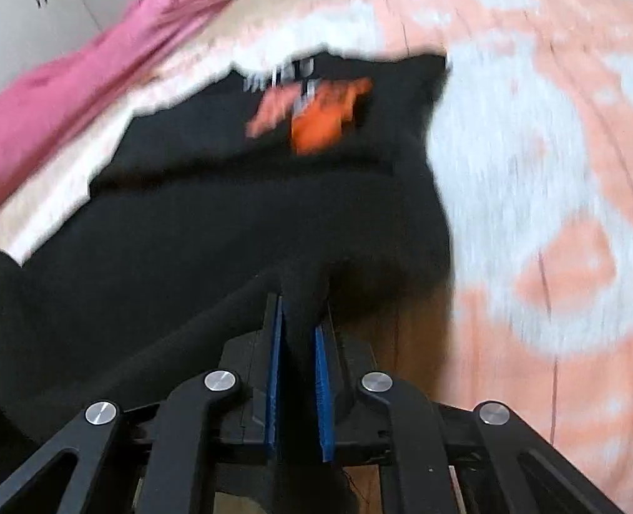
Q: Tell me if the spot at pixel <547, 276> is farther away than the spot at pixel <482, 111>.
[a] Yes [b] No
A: b
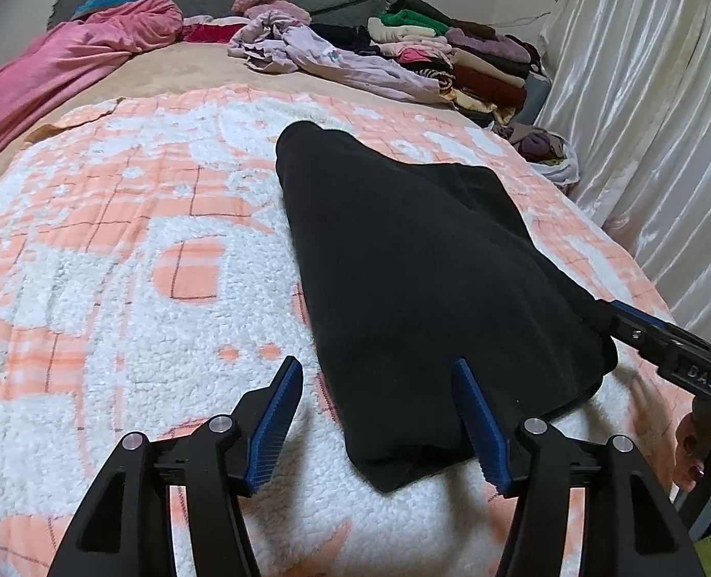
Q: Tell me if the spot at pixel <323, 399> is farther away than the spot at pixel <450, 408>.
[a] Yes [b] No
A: a
